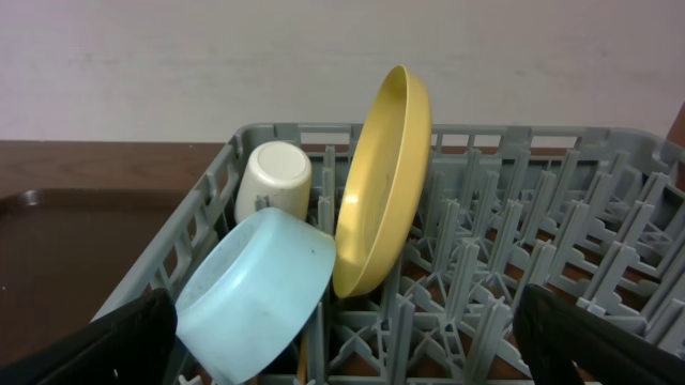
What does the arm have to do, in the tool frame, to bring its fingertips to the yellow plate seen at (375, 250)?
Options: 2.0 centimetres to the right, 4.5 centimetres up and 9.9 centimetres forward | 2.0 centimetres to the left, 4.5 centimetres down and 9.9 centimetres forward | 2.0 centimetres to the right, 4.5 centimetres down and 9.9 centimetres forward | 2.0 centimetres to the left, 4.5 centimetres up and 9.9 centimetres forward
2.0 centimetres to the right, 4.5 centimetres down and 9.9 centimetres forward
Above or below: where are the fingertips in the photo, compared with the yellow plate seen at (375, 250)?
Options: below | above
below
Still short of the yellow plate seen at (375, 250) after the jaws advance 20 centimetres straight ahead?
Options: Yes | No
No
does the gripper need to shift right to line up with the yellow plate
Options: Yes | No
Yes
